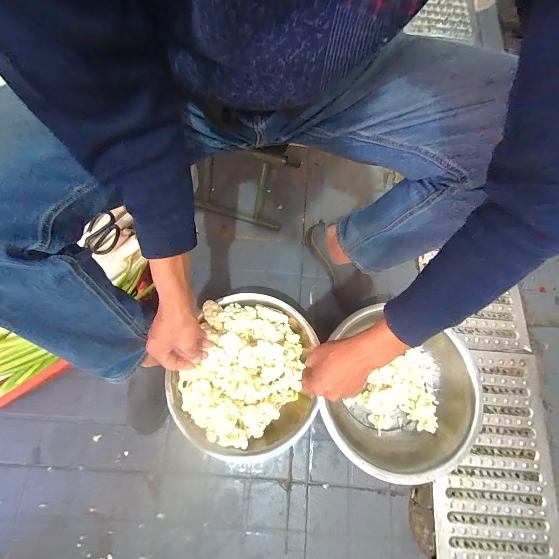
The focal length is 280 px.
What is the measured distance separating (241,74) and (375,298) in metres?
0.575

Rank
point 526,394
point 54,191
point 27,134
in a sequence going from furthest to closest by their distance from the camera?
point 526,394 > point 54,191 > point 27,134

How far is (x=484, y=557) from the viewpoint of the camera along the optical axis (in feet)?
2.030

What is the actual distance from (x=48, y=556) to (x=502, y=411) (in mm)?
1085

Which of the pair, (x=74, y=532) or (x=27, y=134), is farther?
(x=74, y=532)

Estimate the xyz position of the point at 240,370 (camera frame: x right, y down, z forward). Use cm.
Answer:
(-8.4, 19.4, 59.5)

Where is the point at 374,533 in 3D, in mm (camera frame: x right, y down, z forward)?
(213, 569, 621)

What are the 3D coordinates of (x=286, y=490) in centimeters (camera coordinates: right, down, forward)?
(1.6, 48.4, 63.7)

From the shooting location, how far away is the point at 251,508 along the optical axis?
628mm

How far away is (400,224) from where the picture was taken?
46.1 centimetres

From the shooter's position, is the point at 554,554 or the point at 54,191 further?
the point at 554,554

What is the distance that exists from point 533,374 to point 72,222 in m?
1.032

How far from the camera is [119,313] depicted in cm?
46.9

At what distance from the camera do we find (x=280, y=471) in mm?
646

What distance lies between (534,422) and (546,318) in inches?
11.54

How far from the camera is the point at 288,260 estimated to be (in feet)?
2.590

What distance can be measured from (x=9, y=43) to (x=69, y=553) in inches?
34.60

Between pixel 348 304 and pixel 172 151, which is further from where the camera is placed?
pixel 348 304

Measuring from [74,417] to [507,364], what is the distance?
3.582ft

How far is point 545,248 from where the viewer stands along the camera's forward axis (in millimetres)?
252

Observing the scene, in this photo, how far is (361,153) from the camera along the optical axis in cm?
43.1

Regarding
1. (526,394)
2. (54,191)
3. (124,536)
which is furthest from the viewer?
(526,394)

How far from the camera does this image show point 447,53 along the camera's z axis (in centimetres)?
32.1
